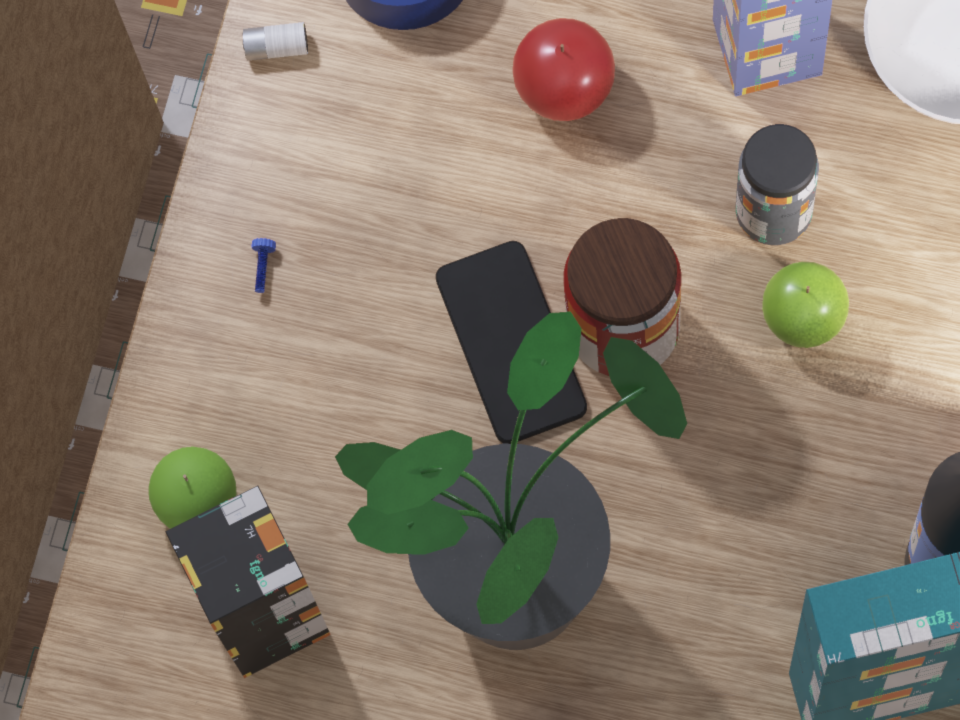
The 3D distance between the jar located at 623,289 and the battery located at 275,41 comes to 0.39 m.
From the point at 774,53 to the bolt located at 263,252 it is 0.43 m.
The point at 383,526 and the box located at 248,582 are 0.14 m apart.
